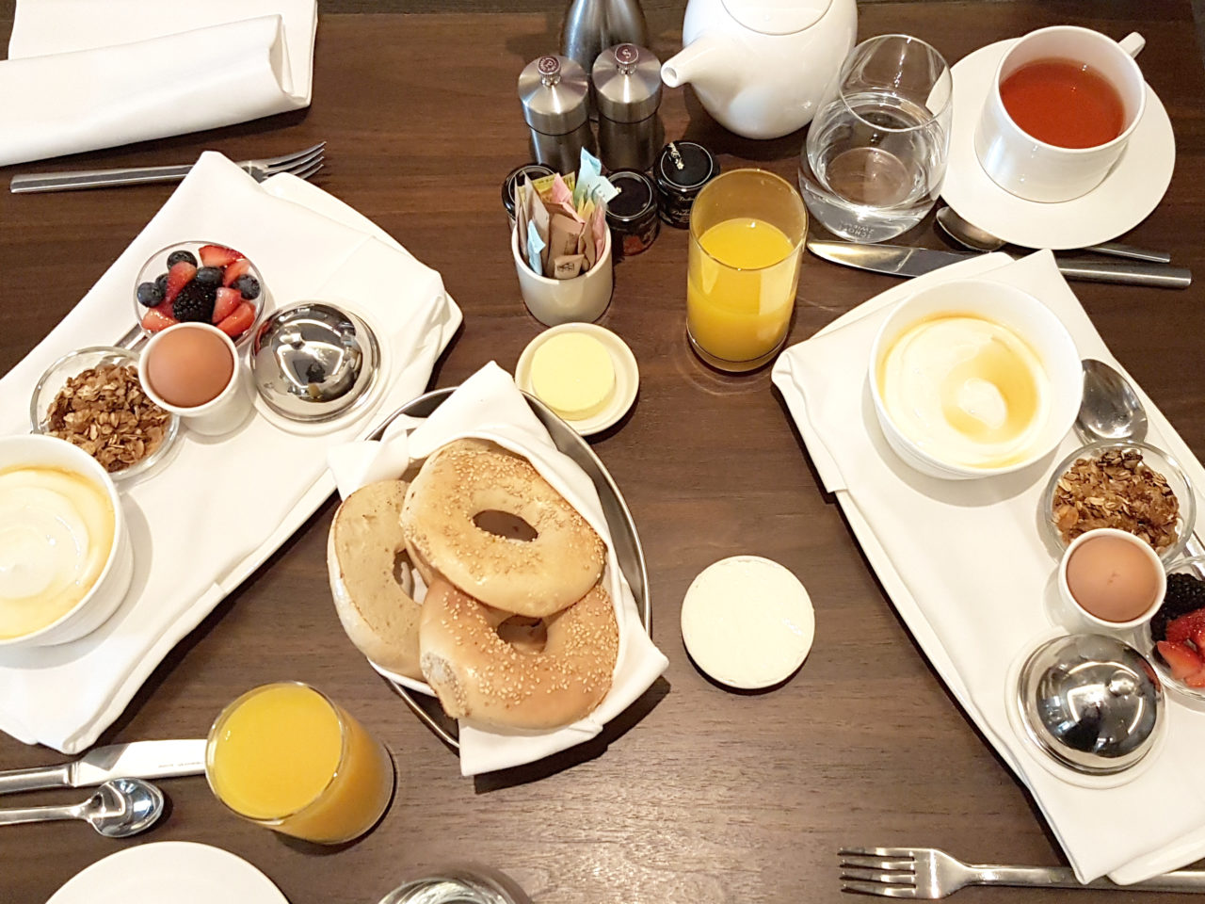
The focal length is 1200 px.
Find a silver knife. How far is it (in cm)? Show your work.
Position in the image: (938, 259)
Edge pixels: (808, 249), (1191, 278)
Size in the image = √((1191 − 808)² + (278 − 249)²) = 384 px
Physical size ≈ 22.3 cm
Depth = focal length × physical size / size in the image = 1200 × 22.3 / 384 = 69.7 cm
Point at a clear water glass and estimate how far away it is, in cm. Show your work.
Position in the image: (878, 141)
Edge pixels: (847, 237), (912, 38)
Size in the image = √((912 − 847)² + (237 − 38)²) = 209 px
Physical size ≈ 12.3 cm
Depth = focal length × physical size / size in the image = 1200 × 12.3 / 209 = 70.6 cm
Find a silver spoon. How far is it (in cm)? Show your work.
Position in the image: (995, 244)
Edge pixels: (938, 224), (1169, 258)
Size in the image = √((1169 − 938)² + (258 − 224)²) = 233 px
Physical size ≈ 13.6 cm
Depth = focal length × physical size / size in the image = 1200 × 13.6 / 233 = 70.0 cm
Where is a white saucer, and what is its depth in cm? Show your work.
Position in the image: (1059, 217)
Edge pixels: (951, 150), (1161, 198)
Size in the image = √((1161 − 951)² + (198 − 150)²) = 215 px
Physical size ≈ 12.5 cm
Depth = focal length × physical size / size in the image = 1200 × 12.5 / 215 = 69.8 cm
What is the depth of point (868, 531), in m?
0.644
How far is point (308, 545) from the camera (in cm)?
66.4
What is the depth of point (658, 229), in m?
0.725
